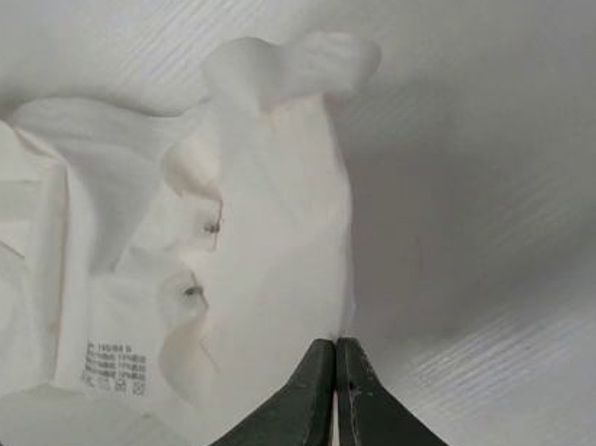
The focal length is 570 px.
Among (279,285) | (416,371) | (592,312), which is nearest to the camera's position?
(279,285)

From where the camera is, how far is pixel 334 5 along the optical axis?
0.242 metres

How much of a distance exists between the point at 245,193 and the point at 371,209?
8.2 cm

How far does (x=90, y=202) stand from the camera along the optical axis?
0.814ft

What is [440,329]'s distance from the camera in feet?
0.802

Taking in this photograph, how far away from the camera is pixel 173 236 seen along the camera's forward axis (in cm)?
22.4

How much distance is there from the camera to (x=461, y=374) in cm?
24.4

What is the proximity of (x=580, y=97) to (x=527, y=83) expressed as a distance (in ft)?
0.069

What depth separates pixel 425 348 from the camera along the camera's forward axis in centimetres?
24.8

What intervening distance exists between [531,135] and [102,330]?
19.2 cm

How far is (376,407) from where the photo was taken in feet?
0.310

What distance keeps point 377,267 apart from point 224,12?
0.427 ft

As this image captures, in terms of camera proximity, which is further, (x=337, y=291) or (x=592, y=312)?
(x=592, y=312)

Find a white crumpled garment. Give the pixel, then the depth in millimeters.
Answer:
(147, 270), 227 millimeters

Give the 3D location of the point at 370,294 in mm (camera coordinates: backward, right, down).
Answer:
(-254, 33, 33)

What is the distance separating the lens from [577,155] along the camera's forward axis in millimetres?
216

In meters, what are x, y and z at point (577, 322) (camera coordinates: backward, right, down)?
(-0.223, 0.116, 0.041)

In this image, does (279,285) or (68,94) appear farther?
(68,94)
